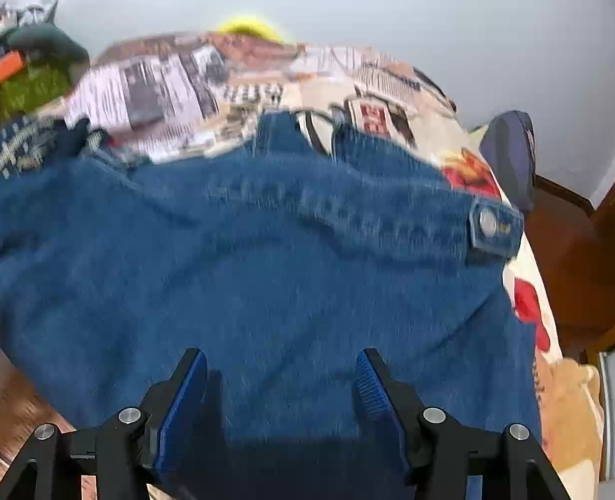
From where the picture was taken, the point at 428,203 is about 200mm away.
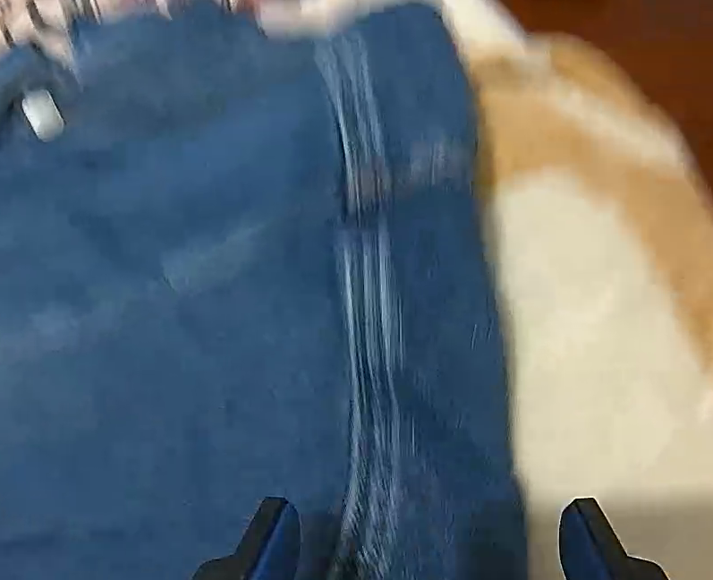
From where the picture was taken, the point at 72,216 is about 202mm away.
